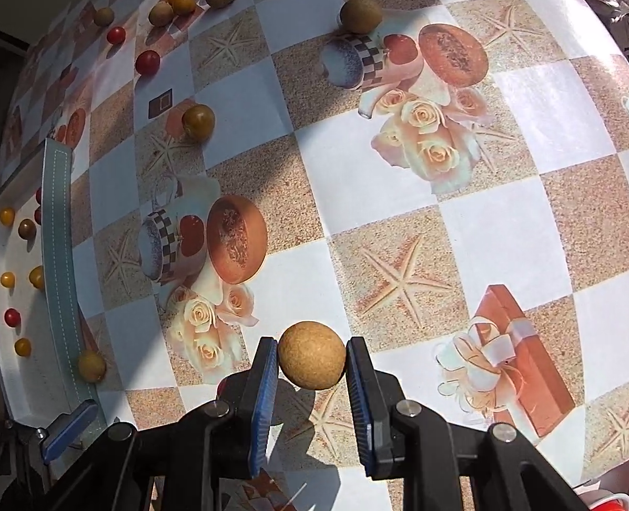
depth of the point at (398, 52) = 6.5in
the point at (334, 427) range from camera = 6.5in
the point at (289, 432) z-depth = 6.8in
depth to the point at (71, 207) = 9.5in
the point at (464, 99) camera distance = 6.1in
estimated 3D distance, the point at (398, 52) to the point at (341, 248) = 5.0in
the point at (234, 252) camera range = 7.4in
range the point at (289, 432) to the point at (71, 207) = 10.7in
